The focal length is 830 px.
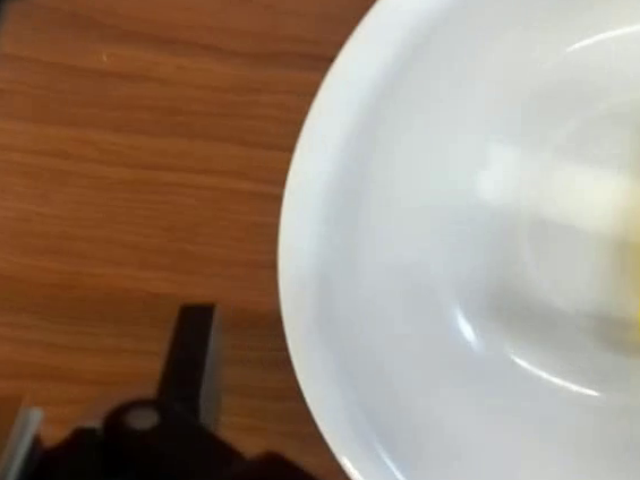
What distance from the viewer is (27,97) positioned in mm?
307

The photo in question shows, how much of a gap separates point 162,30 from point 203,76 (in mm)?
21

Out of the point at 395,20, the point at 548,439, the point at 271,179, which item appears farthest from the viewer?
the point at 271,179

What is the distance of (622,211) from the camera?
26.6 cm

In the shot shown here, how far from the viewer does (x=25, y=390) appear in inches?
13.69

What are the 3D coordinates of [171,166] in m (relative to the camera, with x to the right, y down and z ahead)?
(-0.054, -0.027, 0.303)

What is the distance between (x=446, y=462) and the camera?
0.243 meters

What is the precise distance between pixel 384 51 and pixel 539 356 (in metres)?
0.117

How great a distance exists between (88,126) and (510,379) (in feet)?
0.571

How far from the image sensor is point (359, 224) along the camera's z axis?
23.9 centimetres

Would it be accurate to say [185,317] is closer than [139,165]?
Yes

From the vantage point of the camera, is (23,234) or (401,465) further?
(23,234)

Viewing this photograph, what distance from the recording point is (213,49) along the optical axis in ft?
0.940

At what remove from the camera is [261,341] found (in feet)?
1.044

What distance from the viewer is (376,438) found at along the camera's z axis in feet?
0.762

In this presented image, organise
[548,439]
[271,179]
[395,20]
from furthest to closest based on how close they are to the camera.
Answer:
[271,179] > [548,439] > [395,20]

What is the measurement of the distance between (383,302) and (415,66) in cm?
7.0

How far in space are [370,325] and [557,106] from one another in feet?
0.295

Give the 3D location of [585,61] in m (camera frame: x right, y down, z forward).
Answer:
(0.079, -0.054, 0.251)

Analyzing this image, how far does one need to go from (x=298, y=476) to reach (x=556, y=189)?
0.638ft

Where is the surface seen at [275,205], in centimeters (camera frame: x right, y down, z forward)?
(-1.6, -1.3, 29.9)

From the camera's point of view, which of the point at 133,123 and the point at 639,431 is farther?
the point at 133,123

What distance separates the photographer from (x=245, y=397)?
0.328 metres
